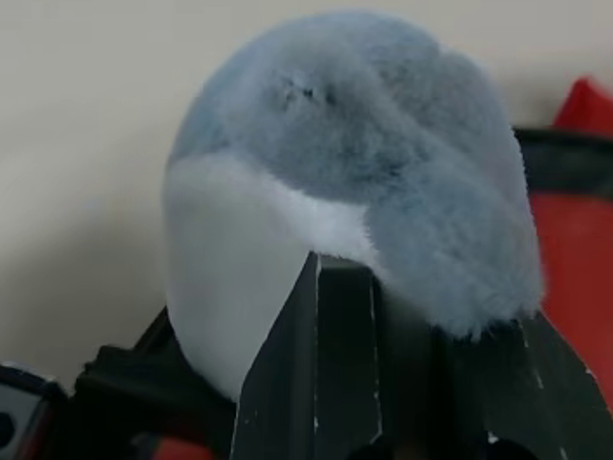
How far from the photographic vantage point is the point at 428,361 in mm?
74

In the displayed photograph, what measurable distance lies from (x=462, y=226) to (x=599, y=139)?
95 millimetres

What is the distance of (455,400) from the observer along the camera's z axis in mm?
67

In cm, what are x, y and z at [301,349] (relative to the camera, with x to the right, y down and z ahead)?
(-0.1, 1.2, 6.8)

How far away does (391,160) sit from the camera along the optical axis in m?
0.076

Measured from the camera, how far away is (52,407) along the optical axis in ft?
0.411

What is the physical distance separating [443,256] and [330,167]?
0.017 meters

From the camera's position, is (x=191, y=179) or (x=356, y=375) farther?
(x=191, y=179)

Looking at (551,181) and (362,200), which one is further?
(551,181)

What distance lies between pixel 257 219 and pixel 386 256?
0.85 inches

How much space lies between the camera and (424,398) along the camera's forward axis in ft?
0.249

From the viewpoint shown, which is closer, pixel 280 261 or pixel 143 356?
pixel 280 261

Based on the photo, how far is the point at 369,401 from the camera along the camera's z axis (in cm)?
6.3

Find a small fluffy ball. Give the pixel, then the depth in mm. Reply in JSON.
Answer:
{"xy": [349, 183], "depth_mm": 77}

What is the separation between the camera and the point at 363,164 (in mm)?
77

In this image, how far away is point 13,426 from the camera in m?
0.120

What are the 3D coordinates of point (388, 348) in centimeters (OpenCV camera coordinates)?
(0.8, 1.2, 7.2)
